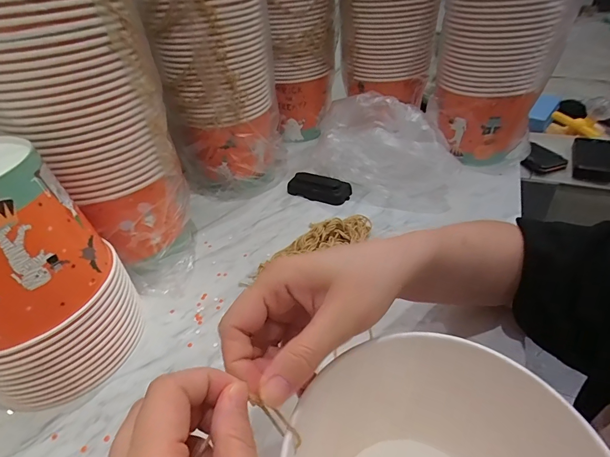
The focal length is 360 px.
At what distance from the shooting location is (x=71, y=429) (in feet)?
1.115

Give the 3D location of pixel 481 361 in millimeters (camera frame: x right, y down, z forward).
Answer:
(113, 85, 230)

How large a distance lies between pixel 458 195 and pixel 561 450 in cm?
42.2

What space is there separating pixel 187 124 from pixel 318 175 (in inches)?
8.89

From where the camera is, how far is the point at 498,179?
61.4 centimetres

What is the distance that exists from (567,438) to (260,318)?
0.621 ft

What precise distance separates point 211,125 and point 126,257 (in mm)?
230

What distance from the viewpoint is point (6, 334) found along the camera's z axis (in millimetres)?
302

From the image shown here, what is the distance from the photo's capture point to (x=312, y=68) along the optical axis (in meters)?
0.686

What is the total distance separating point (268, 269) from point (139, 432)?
0.104 metres

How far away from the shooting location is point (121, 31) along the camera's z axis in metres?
0.359

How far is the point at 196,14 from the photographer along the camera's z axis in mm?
447

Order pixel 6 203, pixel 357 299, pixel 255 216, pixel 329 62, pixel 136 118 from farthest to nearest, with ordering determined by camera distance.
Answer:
pixel 329 62, pixel 255 216, pixel 136 118, pixel 6 203, pixel 357 299

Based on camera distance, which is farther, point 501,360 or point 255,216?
point 255,216

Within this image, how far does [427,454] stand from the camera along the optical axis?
295mm

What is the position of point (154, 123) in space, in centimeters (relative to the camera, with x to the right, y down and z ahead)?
(-17.3, -12.0, 41.3)

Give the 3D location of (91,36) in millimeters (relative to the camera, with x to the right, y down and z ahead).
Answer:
(-200, -180, 336)

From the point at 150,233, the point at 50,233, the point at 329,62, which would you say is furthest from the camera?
the point at 329,62

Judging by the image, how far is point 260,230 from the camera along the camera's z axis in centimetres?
55.2

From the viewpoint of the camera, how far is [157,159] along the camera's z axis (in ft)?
1.414

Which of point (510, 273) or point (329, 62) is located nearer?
point (510, 273)

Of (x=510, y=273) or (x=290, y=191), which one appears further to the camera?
(x=290, y=191)

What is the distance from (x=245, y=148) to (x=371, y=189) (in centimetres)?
21.3
